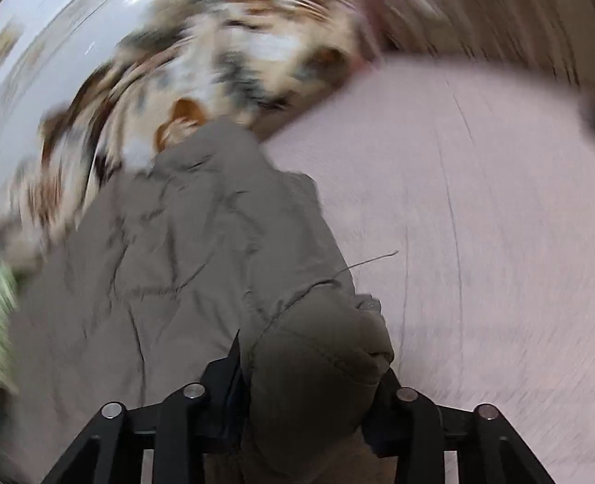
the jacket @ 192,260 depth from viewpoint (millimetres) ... 153
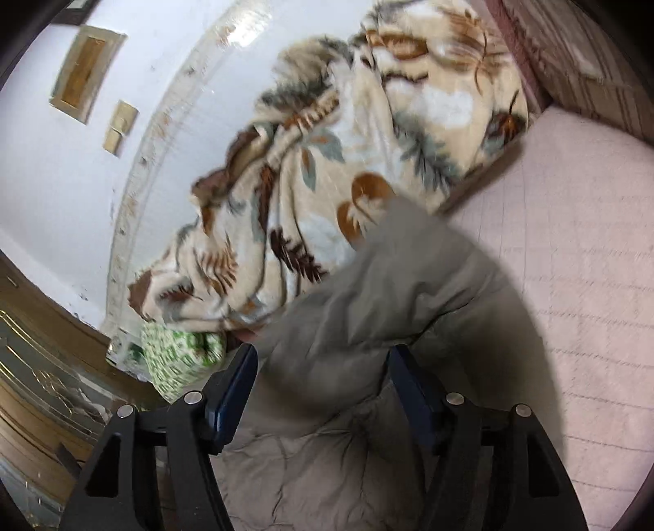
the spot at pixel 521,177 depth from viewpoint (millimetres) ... 245
